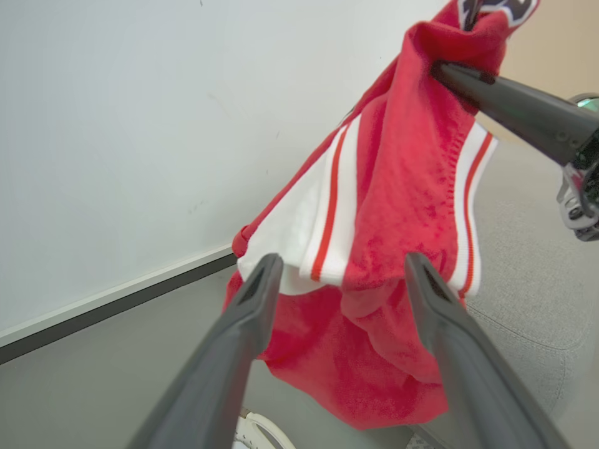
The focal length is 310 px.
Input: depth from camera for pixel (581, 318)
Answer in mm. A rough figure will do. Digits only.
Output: 343
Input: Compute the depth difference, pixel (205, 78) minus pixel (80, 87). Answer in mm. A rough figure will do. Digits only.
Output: 114
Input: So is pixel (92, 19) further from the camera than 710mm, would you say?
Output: Nope
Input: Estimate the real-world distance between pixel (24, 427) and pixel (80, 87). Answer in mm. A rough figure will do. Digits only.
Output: 543
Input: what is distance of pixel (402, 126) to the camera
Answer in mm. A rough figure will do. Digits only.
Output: 132
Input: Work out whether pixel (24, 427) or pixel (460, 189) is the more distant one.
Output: pixel (24, 427)
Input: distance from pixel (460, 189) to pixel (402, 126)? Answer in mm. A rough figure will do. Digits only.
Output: 41
